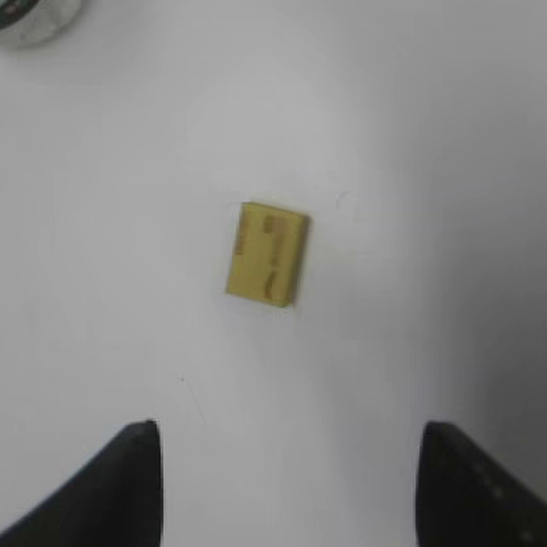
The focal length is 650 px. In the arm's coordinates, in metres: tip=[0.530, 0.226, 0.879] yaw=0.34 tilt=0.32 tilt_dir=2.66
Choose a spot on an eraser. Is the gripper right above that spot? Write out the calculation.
Eraser: pixel (268, 254)
Going straight down, the gripper lands at: (350, 359)
Gap right in the image ≈ -0.027 m
Gap up in the image ≈ 0.036 m
Image right, in the arm's axes = (cos(yaw), sin(yaw)) = (cos(0.34), sin(0.34)) = (0.943, 0.333)
Image up, in the arm's axes = (-sin(yaw), cos(yaw)) = (-0.333, 0.943)
Move = gap right · image right + gap up · image up = -0.027 · (0.943, 0.333) + 0.036 · (-0.333, 0.943) = (-0.037, 0.025) m
New position = tip + move = (0.530, 0.226) + (-0.037, 0.025) = (0.493, 0.251) m
Distance to move = √((-0.037)² + 0.025²) = 0.045 m
Lined up (within 0.02 m)? 0.045 ≥ 0.02, so no
